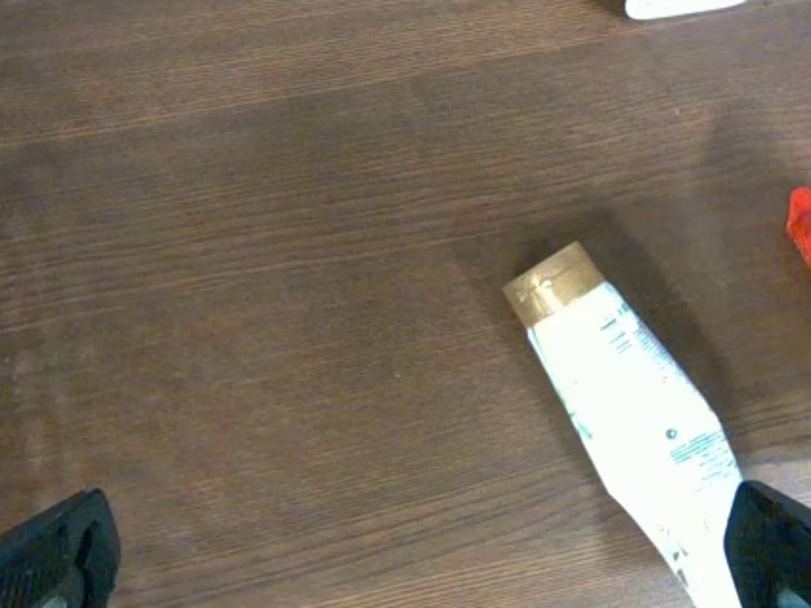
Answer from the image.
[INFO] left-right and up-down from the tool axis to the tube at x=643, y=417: 11 centimeters to the right, then 11 centimeters down.
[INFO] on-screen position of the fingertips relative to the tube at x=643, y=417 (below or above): Below.
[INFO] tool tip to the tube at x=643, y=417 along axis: 18 centimeters.
